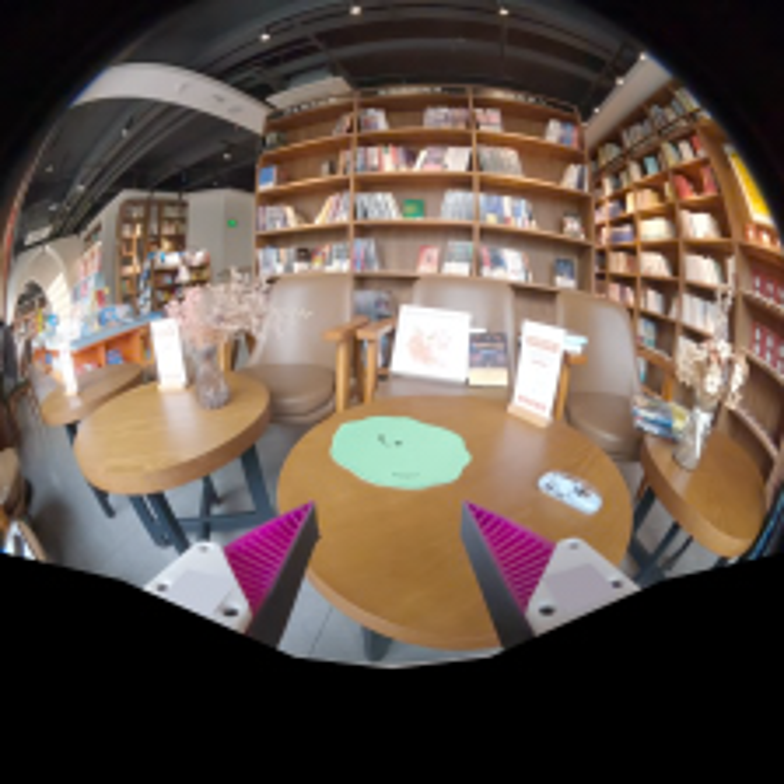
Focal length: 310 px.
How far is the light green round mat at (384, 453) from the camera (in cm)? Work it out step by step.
Real size ≈ 24.5 cm
Edge pixels: (330, 453), (467, 453)
Size in pixels = 467 - 330 = 137 px
Distance from the camera = focal length × real size / size in pixels = 310 × 24.5 / 137 = 55.4 cm
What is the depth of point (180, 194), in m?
3.835
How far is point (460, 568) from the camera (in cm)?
30.7
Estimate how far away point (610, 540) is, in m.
0.306
